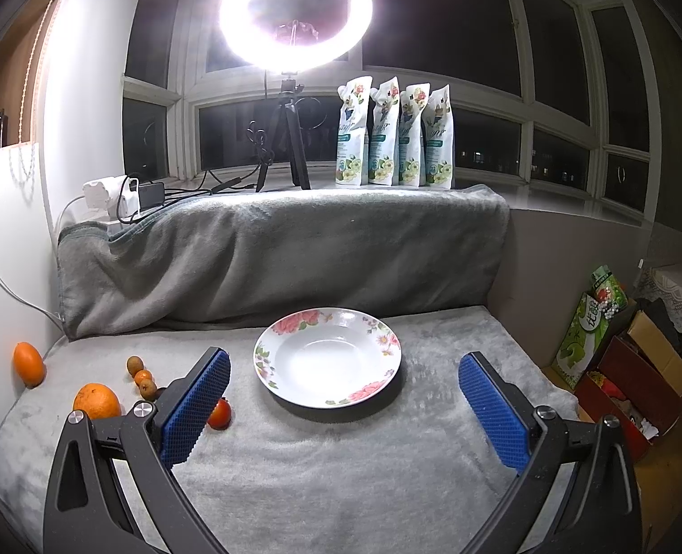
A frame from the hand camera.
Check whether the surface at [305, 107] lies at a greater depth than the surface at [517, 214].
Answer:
yes
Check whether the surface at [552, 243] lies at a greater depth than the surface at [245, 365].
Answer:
yes
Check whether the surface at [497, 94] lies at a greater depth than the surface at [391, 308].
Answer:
yes
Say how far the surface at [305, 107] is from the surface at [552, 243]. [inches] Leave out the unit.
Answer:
39.2
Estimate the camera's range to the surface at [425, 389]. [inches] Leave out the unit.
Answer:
11.9
